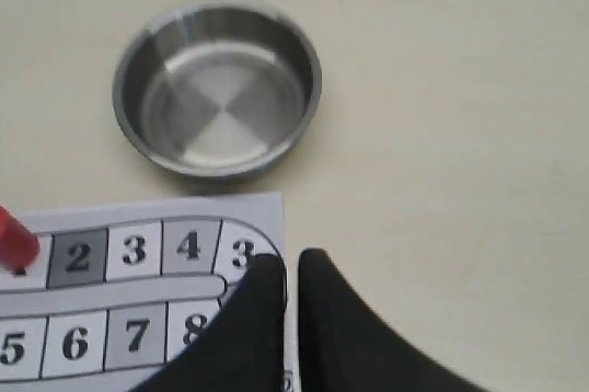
(1) What's the steel bowl's width? [mm] No need to be exact. Spell it out.
Solution: One hundred seventy-six millimetres
(2) Tell me how far into the scene the steel bowl sits, measured from the camera. [mm] No need to be exact. Spell it out.
Solution: Four hundred seventy-six millimetres
